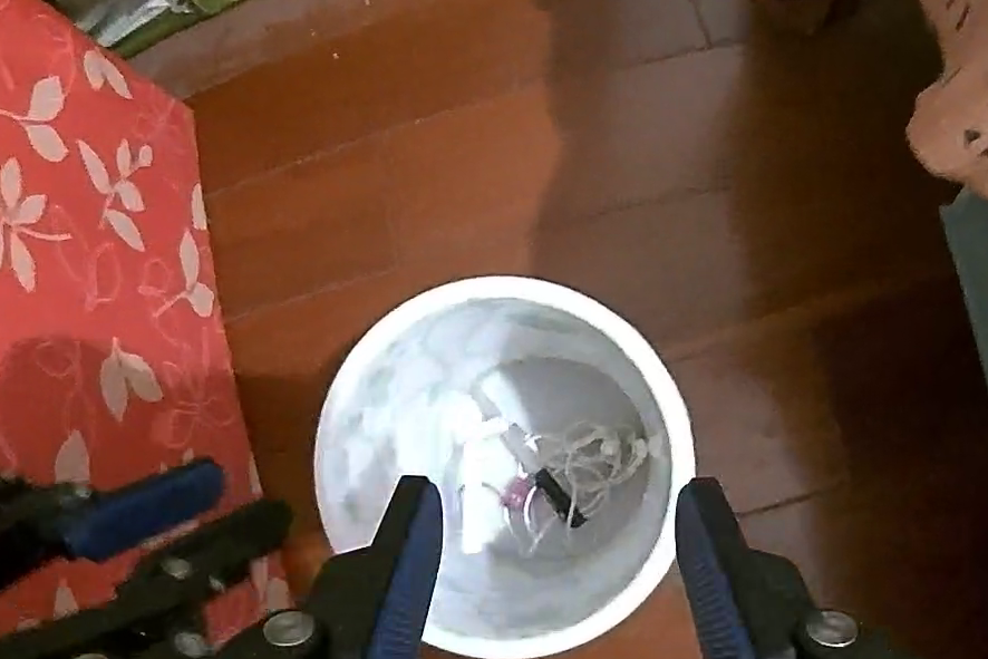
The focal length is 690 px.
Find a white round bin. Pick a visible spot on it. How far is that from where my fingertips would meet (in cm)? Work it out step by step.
Where the fingertips would meet: pixel (555, 517), depth ≈ 12.9 cm
White round bin: pixel (481, 379), depth ≈ 50.4 cm
Forward = object depth - fingertip depth = 50.4 - 12.9 = 37.5 cm
Right of the fingertips ≈ -5.2 cm
Down from the fingertips ≈ 0.1 cm
Straight-line distance = √(forward² + right² + down²) = √(37.5² + (-5.2)² + 0.1²) = 37.9 cm
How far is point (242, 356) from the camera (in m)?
0.543
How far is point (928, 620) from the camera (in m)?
0.443
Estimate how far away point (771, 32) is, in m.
0.533
